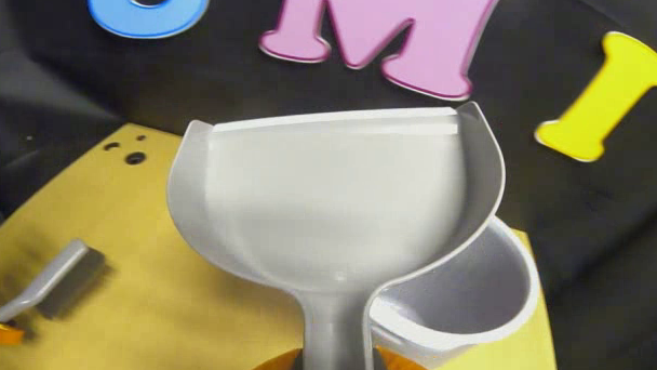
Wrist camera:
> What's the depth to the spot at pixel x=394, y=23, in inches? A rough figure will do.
about 17 inches
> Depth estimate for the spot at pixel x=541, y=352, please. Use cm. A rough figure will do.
about 44 centimetres
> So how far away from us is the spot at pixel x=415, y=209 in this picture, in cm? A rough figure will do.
about 17 centimetres
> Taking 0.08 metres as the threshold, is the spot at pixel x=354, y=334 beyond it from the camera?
yes
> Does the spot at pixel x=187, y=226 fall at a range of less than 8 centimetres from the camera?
no
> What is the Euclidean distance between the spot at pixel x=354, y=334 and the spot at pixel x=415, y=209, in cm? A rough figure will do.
about 8 centimetres
